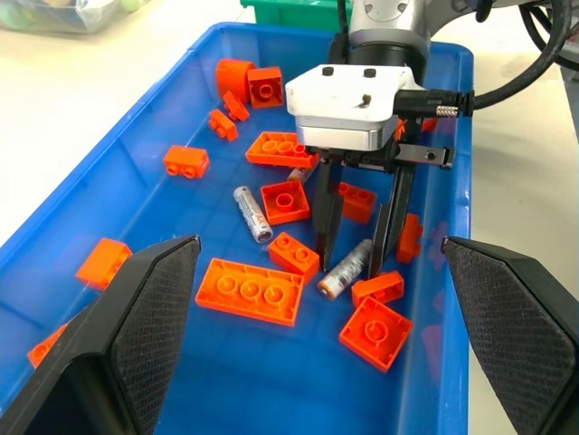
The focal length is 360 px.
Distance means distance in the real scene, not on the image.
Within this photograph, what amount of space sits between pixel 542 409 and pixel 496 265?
0.028m

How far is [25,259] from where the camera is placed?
18.9 centimetres

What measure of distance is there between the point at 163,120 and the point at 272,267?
0.475 feet

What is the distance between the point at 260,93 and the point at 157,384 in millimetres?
295

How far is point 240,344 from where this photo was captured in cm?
20.6

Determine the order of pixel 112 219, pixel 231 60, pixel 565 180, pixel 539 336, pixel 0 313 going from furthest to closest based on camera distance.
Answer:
pixel 231 60 → pixel 565 180 → pixel 112 219 → pixel 0 313 → pixel 539 336

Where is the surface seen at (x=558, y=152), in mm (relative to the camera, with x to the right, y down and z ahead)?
(227, -58, 296)

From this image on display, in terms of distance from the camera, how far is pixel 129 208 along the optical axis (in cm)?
25.7

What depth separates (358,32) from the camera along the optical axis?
21.1cm

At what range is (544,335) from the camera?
0.203ft

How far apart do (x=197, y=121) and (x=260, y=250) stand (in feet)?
0.481

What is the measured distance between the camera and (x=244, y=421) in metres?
0.184

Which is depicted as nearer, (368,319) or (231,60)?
(368,319)

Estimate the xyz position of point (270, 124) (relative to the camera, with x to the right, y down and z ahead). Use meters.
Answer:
(-0.017, -0.087, 0.322)

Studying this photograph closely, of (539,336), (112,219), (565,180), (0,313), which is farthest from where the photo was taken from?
(565,180)

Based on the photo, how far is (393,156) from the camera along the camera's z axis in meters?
0.198

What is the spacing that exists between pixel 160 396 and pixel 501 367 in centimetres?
7.0

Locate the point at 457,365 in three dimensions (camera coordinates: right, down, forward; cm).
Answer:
(6.6, 5.6, 13.8)

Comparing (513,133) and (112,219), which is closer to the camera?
(112,219)

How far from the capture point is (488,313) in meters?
0.078

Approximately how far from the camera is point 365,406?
0.183 meters

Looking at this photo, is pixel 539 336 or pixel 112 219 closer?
pixel 539 336

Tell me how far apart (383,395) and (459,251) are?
0.123m
